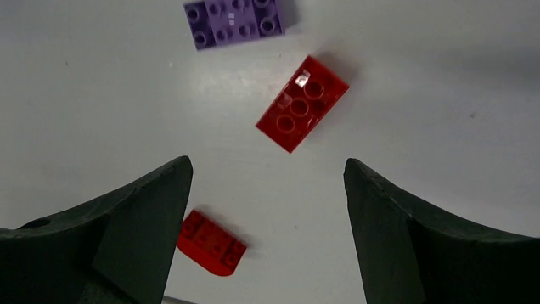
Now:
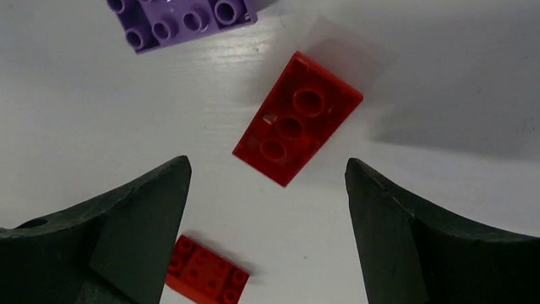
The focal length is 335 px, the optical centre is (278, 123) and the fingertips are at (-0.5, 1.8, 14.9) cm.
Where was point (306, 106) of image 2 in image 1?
[312, 92]
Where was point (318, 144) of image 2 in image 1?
[317, 120]
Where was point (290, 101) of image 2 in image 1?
[301, 88]
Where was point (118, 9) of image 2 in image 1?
[194, 19]
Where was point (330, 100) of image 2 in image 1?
[328, 88]
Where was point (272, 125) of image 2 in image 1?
[287, 105]
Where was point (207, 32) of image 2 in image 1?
[252, 38]
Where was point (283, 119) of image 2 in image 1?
[295, 100]
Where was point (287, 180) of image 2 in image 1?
[293, 147]
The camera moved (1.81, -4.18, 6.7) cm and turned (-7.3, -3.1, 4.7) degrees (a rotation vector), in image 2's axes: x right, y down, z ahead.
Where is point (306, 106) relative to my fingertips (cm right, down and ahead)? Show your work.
Same point in image 1: (312, 92)
Lens distortion: small
Without the rotation = (312, 92) rotated by (7.3, 3.1, -4.7) degrees = (327, 44)
Parallax in y = 44 − 106 = -62 px
Pixels from centre = 44 − 123 = -79 px
Depth = (focal length × move down − pixels from centre × move ahead) ÷ parallax = (335 × (-4.18) − (-79) × 6.7) ÷ (-62) = (-1400.3 − (-529.3)) ÷ (-62) = -871 ÷ (-62) = 14.0 cm
Right of the camera = (x − centre x) × depth ÷ focal length = (306 − 278) × 14.0 ÷ 335 = 1.2 cm
Down from the camera = (y − centre y) × depth ÷ focal length = (106 − 123) × 14.0 ÷ 335 = -0.7 cm
Offset = (right, down, depth) − fingertips = (1.2, -0.7, 14.0) − (-0.5, 1.8, 14.9) = (1.7, -2.5, -0.9) cm
Would closing now pinch that exact spot? no
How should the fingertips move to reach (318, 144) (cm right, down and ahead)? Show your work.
Same point in image 1: (317, 120)
Lens distortion: small
Without the rotation = (317, 120) rotated by (7.3, 3.1, -4.7) degrees = (334, 73)
Parallax in y = 73 − 144 = -71 px
Pixels from centre = 73 − 123 = -50 px
Depth = (focal length × move down − pixels from centre × move ahead) ÷ parallax = (335 × (-4.18) − (-50) × 6.7) ÷ (-71) = (-1400.3 − (-335)) ÷ (-71) = -1065.3 ÷ (-71) = 15.0 cm
Right of the camera = (x − centre x) × depth ÷ focal length = (318 − 278) × 15.0 ÷ 335 = 1.8 cm
Down from the camera = (y − centre y) × depth ÷ focal length = (144 − 123) × 15.0 ÷ 335 = 0.9 cm
Offset = (right, down, depth) − fingertips = (1.8, 0.9, 15.0) − (-0.5, 1.8, 14.9) = (2.3, -0.9, 0.1) cm
Would closing now pinch that exact spot? maybe
